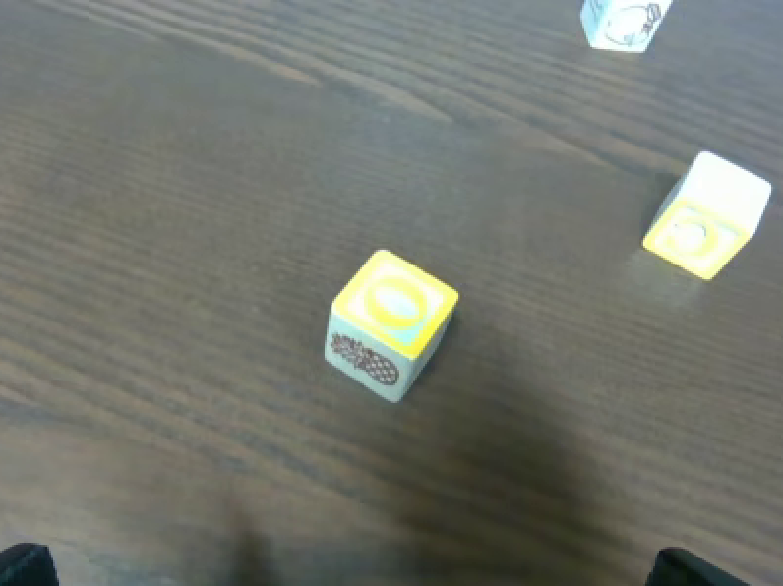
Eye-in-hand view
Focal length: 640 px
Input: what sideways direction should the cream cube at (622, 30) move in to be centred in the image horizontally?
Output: left
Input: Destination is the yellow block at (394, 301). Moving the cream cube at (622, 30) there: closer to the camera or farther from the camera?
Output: closer
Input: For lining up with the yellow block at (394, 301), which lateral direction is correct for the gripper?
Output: right
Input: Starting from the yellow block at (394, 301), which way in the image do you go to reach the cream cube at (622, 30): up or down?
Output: up
